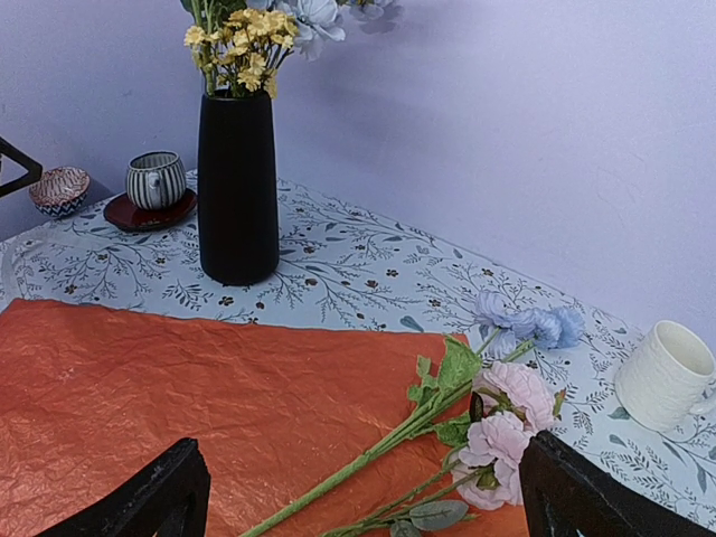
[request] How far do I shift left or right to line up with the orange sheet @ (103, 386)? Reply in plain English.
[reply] Seen from the wrist camera, the orange sheet @ (103, 386) is offset from the fingertips by 22.8 centimeters left.
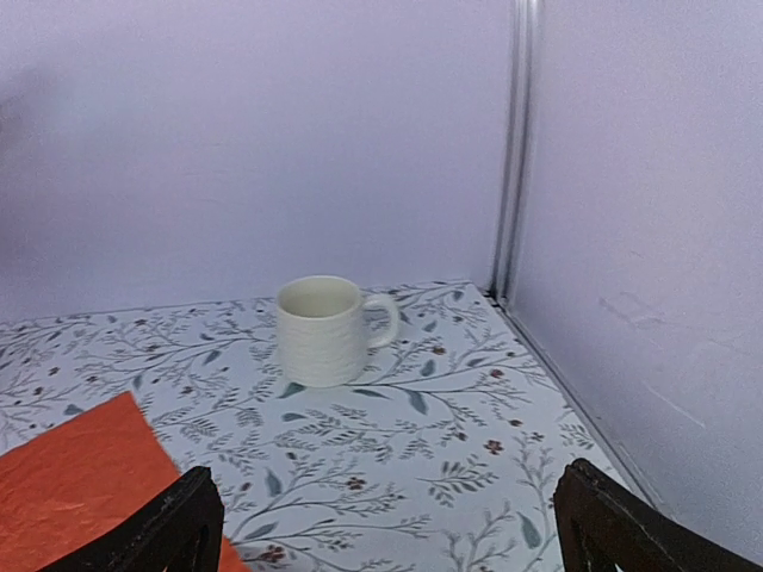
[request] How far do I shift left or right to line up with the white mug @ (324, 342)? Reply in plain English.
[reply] Seen from the wrist camera, the white mug @ (324, 342) is offset from the fingertips by 5.6 centimeters left.
